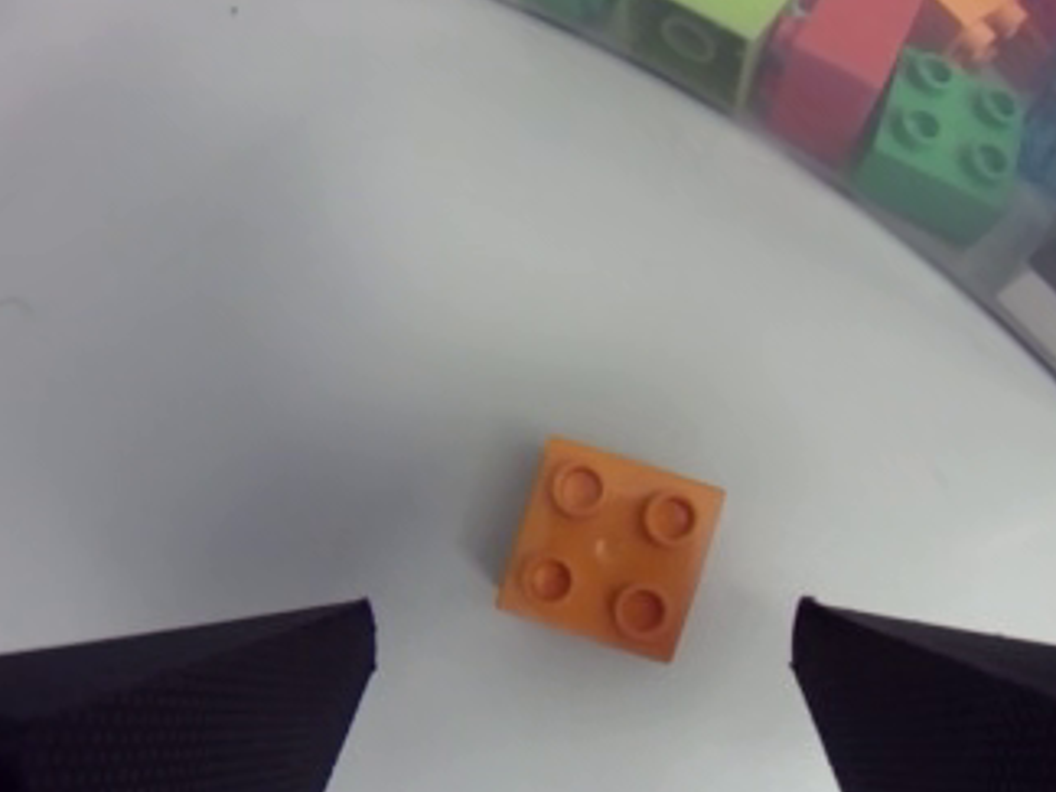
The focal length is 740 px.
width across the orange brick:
3cm
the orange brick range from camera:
12cm
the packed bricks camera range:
8cm
